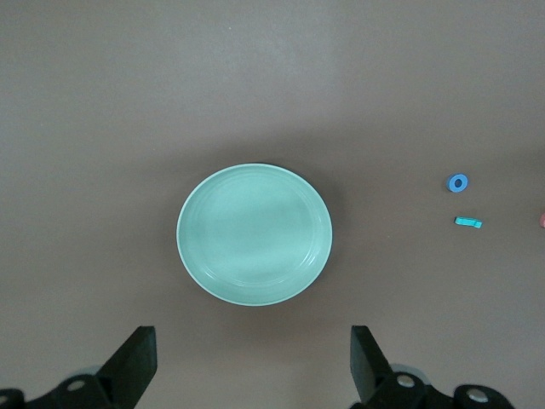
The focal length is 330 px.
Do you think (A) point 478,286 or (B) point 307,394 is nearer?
(A) point 478,286

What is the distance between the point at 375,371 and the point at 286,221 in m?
0.326

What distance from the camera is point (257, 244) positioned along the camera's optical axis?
446 millimetres

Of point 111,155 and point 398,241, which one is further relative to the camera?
point 398,241

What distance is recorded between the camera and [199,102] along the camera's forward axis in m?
0.391

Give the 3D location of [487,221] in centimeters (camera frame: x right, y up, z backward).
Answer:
(29.7, -1.8, -45.8)

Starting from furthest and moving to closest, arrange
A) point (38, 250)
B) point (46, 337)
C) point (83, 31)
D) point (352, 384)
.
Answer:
1. point (352, 384)
2. point (46, 337)
3. point (38, 250)
4. point (83, 31)

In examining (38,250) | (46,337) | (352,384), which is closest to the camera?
(38,250)

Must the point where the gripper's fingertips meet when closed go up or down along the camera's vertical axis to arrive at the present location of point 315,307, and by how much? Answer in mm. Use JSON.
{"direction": "down", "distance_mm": 84}

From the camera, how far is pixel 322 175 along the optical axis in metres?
0.426

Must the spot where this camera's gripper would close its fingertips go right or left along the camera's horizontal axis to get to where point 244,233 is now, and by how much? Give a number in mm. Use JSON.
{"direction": "left", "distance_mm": 30}

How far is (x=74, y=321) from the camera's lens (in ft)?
1.555

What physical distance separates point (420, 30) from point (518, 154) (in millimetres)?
210

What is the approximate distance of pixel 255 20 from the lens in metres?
0.366

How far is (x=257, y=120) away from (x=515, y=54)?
12.51 inches

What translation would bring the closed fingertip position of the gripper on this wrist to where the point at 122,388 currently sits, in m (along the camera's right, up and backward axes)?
(-0.045, -0.003, 0.046)

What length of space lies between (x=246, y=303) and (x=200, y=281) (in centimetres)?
7.0

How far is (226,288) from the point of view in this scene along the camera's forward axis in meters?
0.453

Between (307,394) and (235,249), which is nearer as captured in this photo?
(235,249)

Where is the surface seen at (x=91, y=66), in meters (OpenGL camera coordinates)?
(-0.209, 0.162, -0.372)

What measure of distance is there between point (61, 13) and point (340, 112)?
0.328 metres

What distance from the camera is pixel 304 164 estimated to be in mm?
420

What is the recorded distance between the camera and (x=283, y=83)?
0.388 meters

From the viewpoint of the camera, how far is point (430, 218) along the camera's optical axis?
452 mm

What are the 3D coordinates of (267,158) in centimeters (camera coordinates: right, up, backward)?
(-0.9, 6.3, -41.5)

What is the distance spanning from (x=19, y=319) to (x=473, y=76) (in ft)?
2.261

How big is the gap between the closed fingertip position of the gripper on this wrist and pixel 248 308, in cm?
33.0
